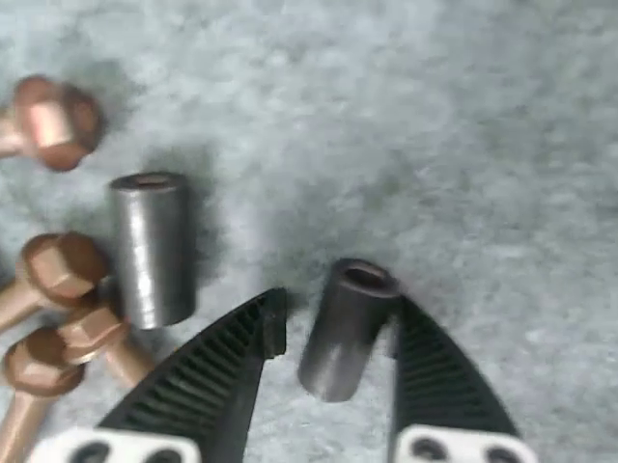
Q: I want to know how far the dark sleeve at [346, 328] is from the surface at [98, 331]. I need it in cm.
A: 6.1
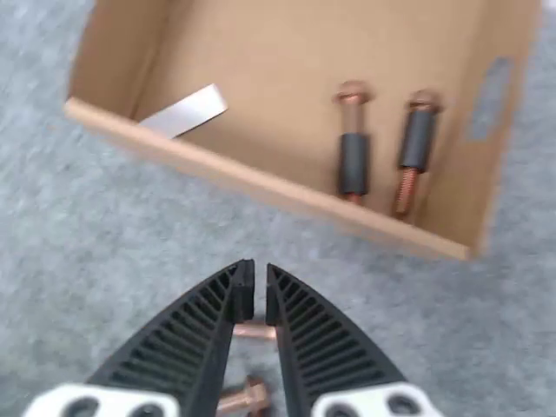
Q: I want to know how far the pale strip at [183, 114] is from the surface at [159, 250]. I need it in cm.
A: 8.2
